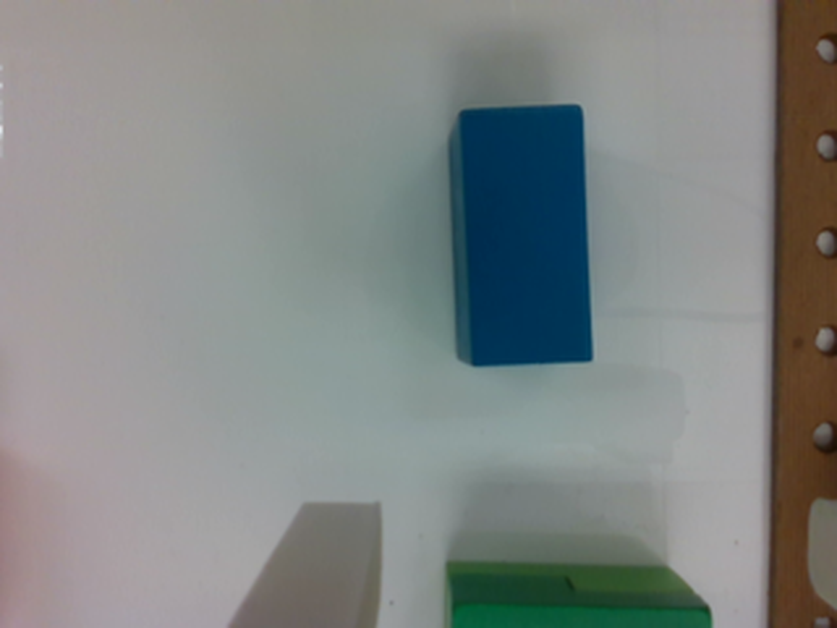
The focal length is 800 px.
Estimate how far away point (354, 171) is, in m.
0.21
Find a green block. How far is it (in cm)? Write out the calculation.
Location: (490, 595)
Edges: (448, 595), (694, 595)
Size in pixels = 694 - 448 = 246 px
Real size ~ 5.8 cm
Depth = focal length * real size / size in pixels = 800 * 5.8 / 246 = 18.9 cm
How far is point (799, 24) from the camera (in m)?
0.21
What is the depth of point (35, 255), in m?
0.21
